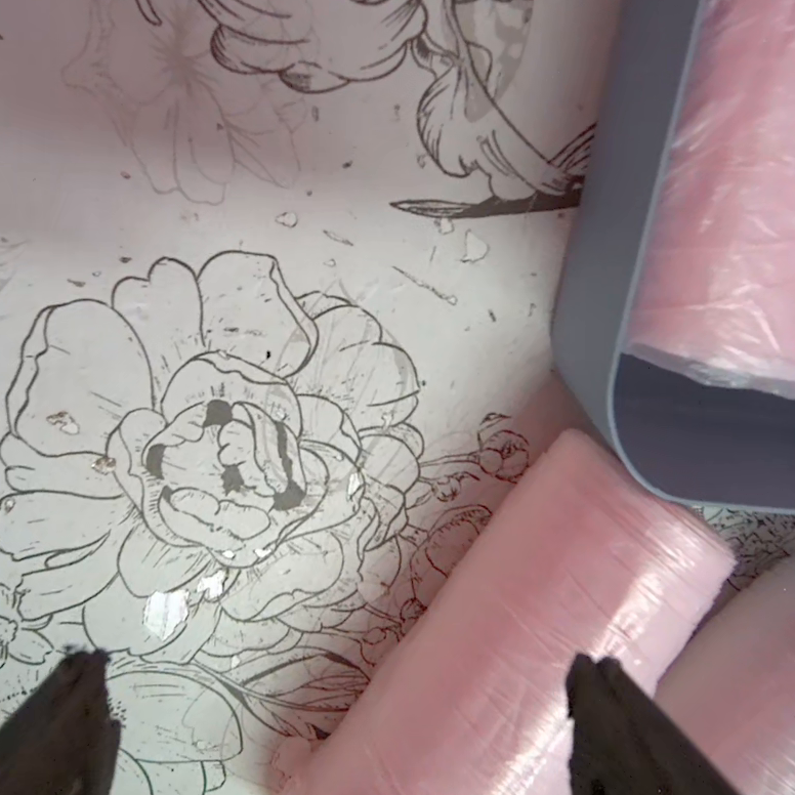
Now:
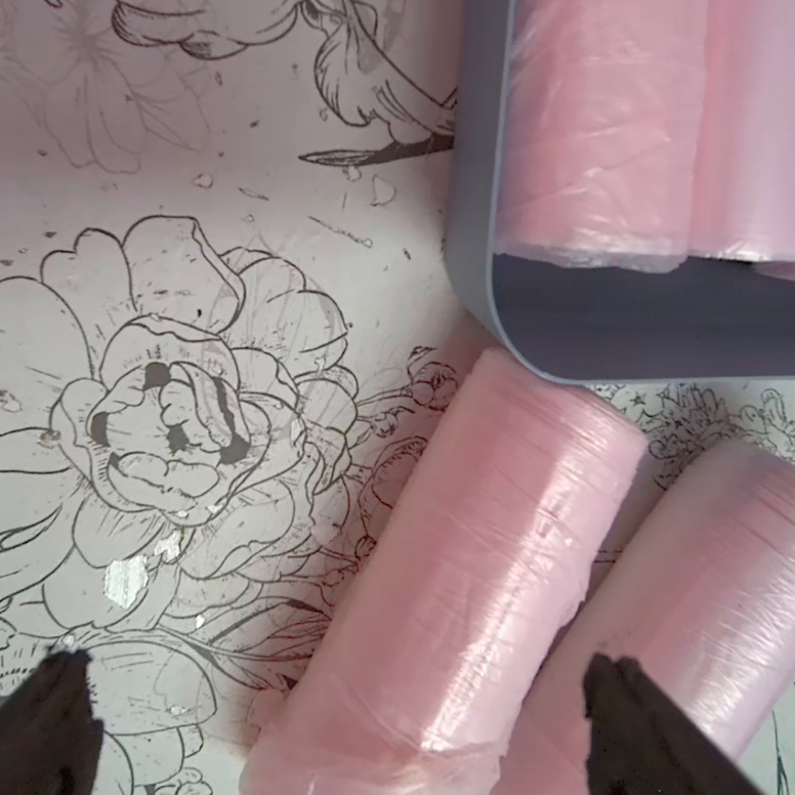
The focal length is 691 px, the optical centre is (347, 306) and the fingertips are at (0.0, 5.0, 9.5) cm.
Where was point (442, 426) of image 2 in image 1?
[509, 503]
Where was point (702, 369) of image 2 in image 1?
out of view
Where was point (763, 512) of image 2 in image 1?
out of view
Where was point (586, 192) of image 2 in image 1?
[739, 308]
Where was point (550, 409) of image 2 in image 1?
[636, 519]
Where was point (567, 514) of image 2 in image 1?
[640, 635]
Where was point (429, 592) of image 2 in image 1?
[481, 690]
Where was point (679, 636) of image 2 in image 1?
[739, 762]
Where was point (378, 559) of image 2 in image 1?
[426, 631]
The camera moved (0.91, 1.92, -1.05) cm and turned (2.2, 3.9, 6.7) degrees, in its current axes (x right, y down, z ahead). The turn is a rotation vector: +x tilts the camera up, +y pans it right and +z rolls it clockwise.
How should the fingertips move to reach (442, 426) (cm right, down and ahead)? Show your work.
Same point in image 1: (509, 503)
Lens distortion: small
Corrected for the turn = (509, 503) rotated by (-2.2, -3.9, -6.7) degrees = (485, 511)
Disparity in y = 511 - 426 = 85 px
Pixels from centre = 511 - 306 = 205 px
Depth = (focal length * move down - pixels from centre * move ahead) / disparity = (691 * 1.92 - 205 * (-1.05)) / 85 = (1326.72 - (-215.25)) / 85 = 1541.97 / 85 = 18.1 cm
Right of the camera ≈ 2.5 cm
Down from the camera ≈ 2.9 cm
From the fingertips = (right, down, depth) - fingertips = (2.5, 2.9, 18.1) - (0.0, 5.0, 9.5) = (2.5, -2.1, 8.6) cm
Would closing now pinch that exact spot? no
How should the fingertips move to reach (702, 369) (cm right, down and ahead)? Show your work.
Same point in image 1: out of view, so can't triangulate
Depth by eye ≈ 17.7 cm
Right of the camera = (x - centre x) * depth / focal length = (702 - 347) * 17.7 / 691 = 9.1 cm
Down from the camera = (y - centre y) * depth / focal length = (369 - 306) * 17.7 / 691 = 1.6 cm
From the fingertips = (right, down, depth) - fingertips = (9.1, 1.6, 17.7) - (0.0, 5.0, 9.5) = (9.1, -3.4, 8.2) cm
Would closing now pinch that exact spot? no
